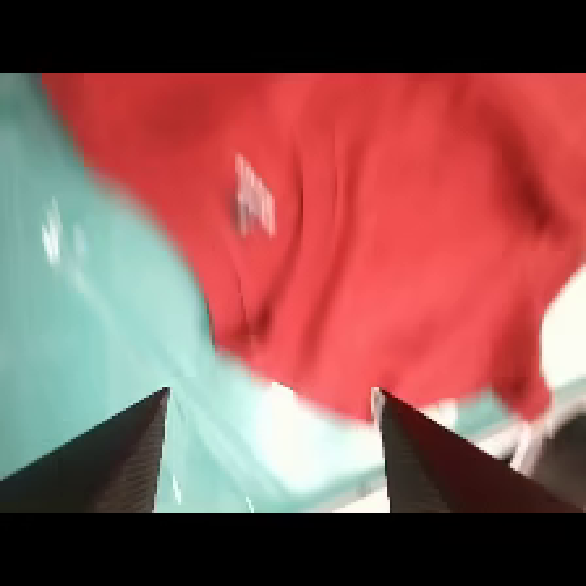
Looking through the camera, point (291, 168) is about 0.342m away.
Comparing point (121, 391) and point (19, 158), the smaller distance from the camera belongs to point (19, 158).
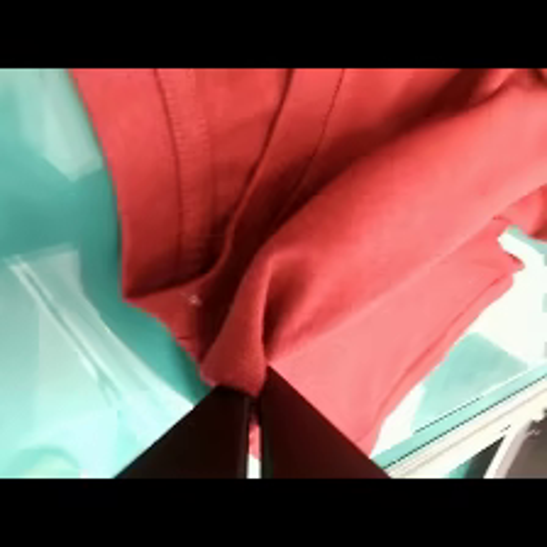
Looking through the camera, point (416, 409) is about 0.400m away.
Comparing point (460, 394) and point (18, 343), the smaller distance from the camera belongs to point (18, 343).
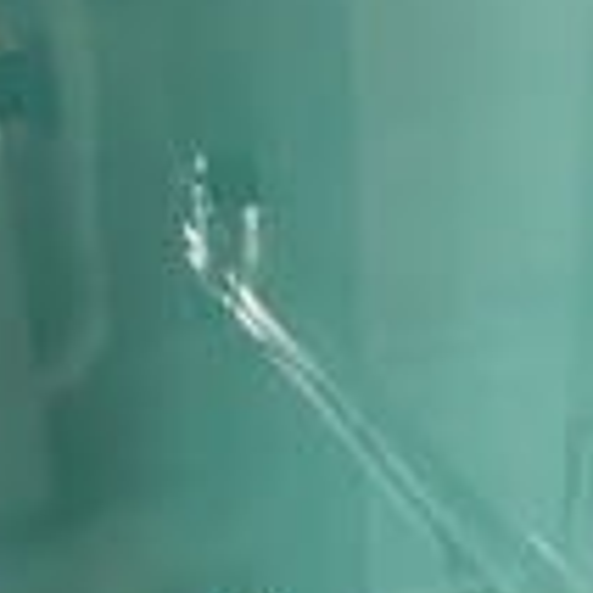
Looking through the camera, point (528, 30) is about 0.310m away.
